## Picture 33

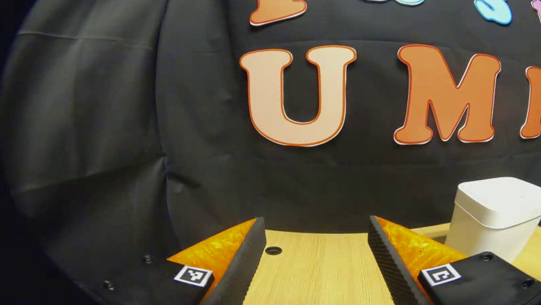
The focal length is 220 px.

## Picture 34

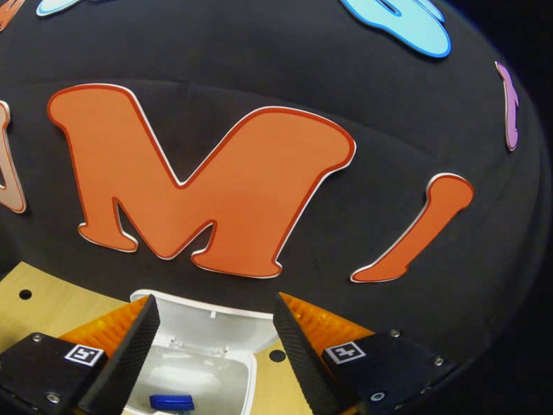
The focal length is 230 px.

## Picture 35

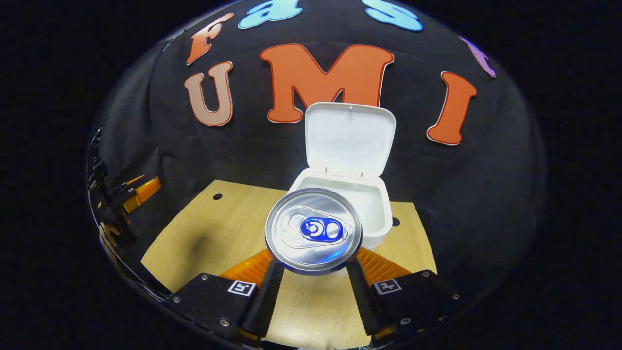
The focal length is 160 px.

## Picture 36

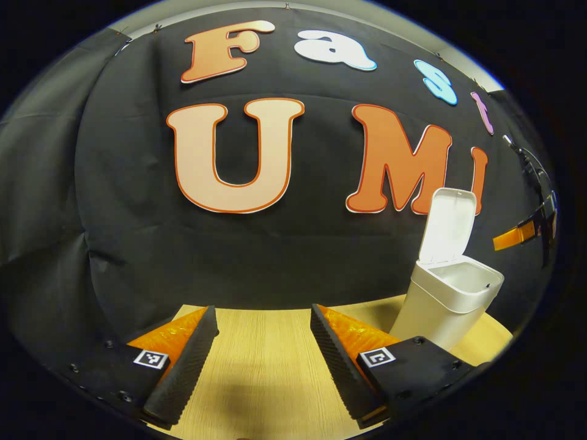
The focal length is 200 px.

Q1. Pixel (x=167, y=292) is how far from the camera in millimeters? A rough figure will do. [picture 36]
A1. ~476 millimeters.

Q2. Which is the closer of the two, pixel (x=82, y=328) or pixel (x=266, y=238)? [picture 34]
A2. Pixel (x=82, y=328).

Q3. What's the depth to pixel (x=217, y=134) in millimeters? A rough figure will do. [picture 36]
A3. ~388 millimeters.

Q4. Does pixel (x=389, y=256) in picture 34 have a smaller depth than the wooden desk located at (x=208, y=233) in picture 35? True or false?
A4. True.

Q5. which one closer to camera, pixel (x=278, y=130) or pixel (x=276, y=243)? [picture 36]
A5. Pixel (x=278, y=130).

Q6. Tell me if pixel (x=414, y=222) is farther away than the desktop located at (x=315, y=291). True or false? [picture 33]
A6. True.

